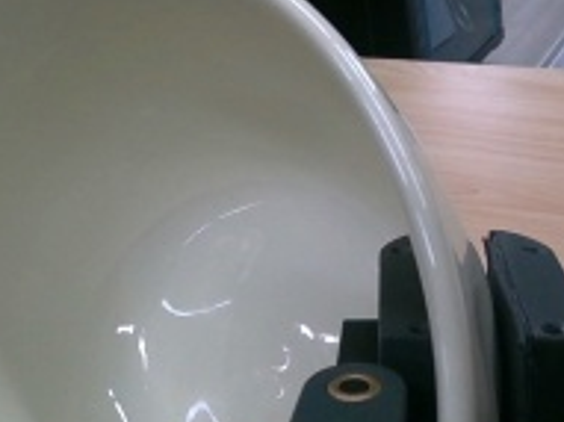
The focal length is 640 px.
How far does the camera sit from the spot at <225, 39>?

Its depth is about 5.0 inches.

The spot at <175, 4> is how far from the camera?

The spot at <175, 4> sits about 4.8 inches away.

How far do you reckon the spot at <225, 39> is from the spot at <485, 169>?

About 12.3 inches.

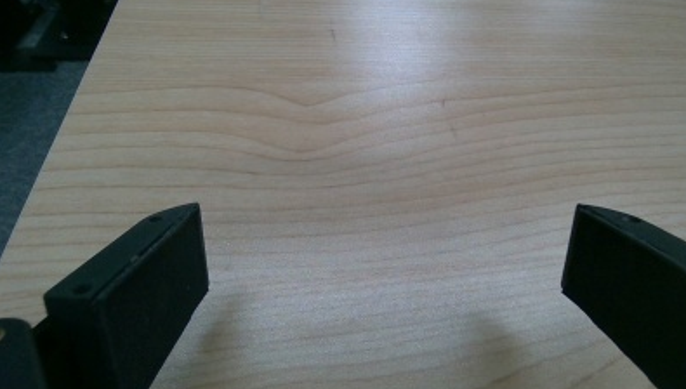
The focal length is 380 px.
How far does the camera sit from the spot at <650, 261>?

Its depth is about 2.7 inches.

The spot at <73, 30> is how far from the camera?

The spot at <73, 30> sits about 49.8 inches away.

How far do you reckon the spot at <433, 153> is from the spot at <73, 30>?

About 61.0 inches.

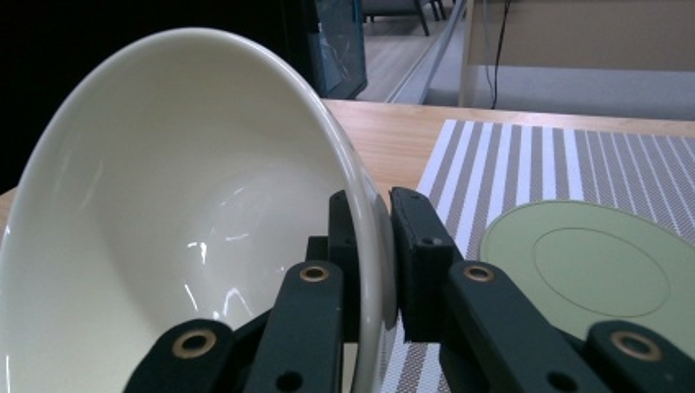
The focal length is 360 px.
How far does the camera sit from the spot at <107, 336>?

Its depth is about 6.1 inches.

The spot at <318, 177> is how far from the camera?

The spot at <318, 177> sits about 5.8 inches away.

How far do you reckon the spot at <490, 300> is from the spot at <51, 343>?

About 6.4 inches.

